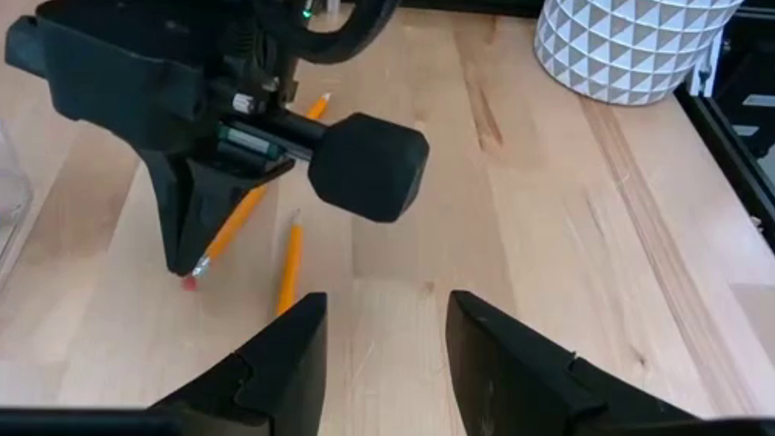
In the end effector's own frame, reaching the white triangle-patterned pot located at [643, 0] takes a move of nineteen centimetres to the right, nine centimetres up and twenty-eight centimetres forward.
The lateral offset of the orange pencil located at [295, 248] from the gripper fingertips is four centimetres to the left.
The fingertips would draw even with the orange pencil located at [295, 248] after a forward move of seventeen centimetres.
